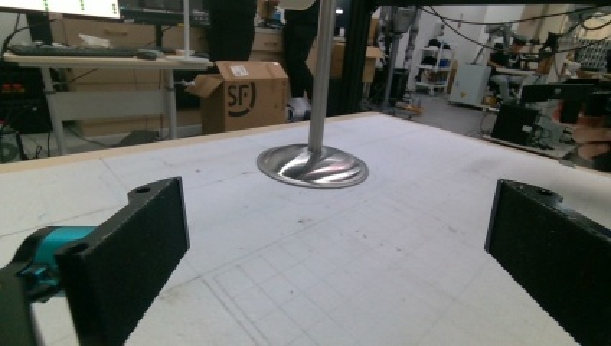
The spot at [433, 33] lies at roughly 511 cm from the camera.
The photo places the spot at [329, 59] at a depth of 37 cm.
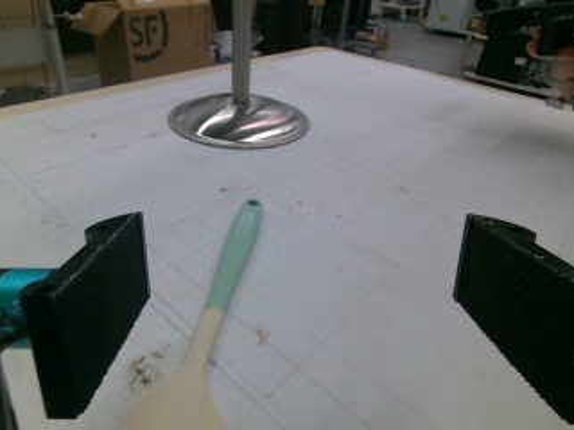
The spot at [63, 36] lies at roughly 226 cm from the camera.
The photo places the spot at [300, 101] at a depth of 49 cm.
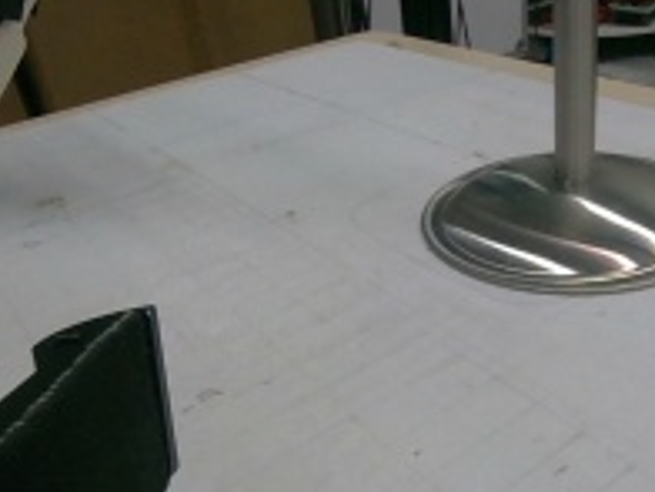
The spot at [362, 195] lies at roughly 40 cm from the camera.
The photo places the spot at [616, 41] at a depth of 285 cm.
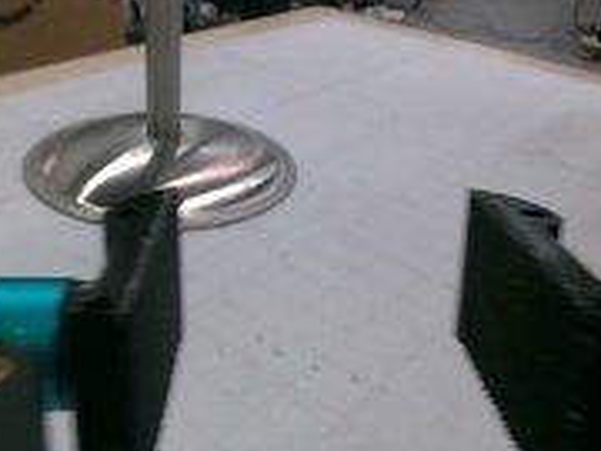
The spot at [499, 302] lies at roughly 10 cm from the camera.
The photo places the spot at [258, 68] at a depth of 59 cm.
